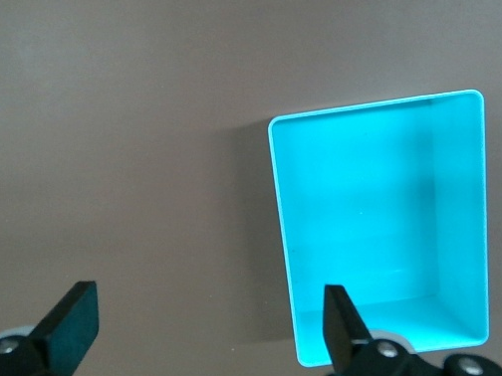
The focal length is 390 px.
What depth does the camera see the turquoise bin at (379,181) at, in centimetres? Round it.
54 centimetres
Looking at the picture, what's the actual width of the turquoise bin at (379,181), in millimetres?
257 millimetres
